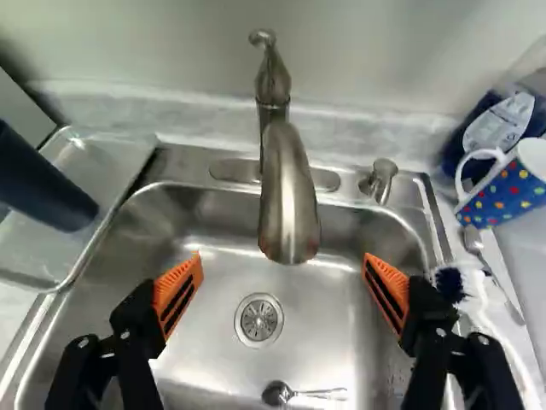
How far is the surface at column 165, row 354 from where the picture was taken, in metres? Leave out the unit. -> 0.426
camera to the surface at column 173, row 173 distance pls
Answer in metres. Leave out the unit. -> 0.412
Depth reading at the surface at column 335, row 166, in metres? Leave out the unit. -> 0.423
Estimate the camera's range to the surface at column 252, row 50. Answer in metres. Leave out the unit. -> 0.323
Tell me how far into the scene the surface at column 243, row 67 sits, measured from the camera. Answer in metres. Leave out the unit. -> 0.347
